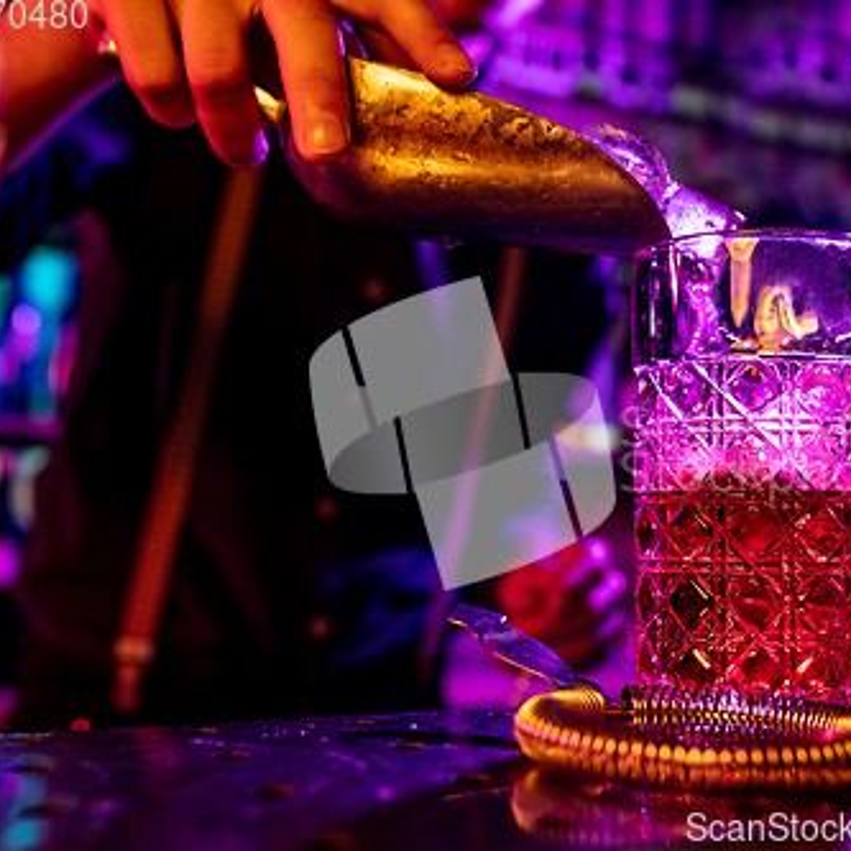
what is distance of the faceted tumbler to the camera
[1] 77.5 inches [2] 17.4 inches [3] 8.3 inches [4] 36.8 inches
[2] 17.4 inches

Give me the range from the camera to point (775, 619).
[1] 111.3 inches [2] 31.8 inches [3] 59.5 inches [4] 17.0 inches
[4] 17.0 inches

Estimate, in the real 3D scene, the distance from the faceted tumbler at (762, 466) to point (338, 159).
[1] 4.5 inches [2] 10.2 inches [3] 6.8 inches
[3] 6.8 inches

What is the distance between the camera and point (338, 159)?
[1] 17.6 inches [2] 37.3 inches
[1] 17.6 inches

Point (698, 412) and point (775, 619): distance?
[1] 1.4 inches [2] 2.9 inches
[2] 2.9 inches

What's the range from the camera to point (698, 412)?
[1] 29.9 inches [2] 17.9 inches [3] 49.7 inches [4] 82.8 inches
[2] 17.9 inches

